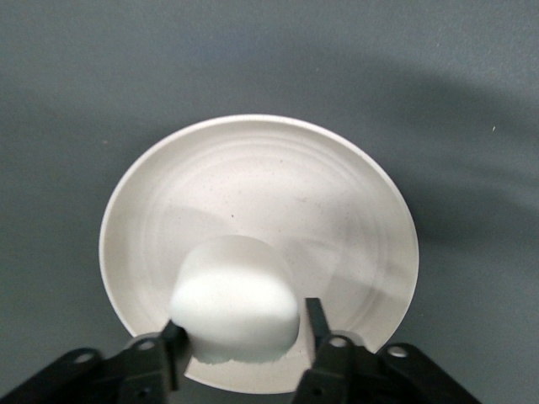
Prompt: Give a pixel on a round cream plate, and its distance along the optical axis in millimetres. Don't guess: give "NOT_FOUND" if it isn't shown.
Response: x=337, y=211, 214 mm

Prompt: How much should the end effector move right or left, up or down, and forward or back to get to the off-white bun at x=237, y=300? Don't guess: give "NOT_FOUND" if it isn't shown.
Response: 4 mm to the left, 27 mm up, 30 mm back

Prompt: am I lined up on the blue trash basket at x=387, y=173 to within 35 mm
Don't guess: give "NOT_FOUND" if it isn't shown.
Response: NOT_FOUND

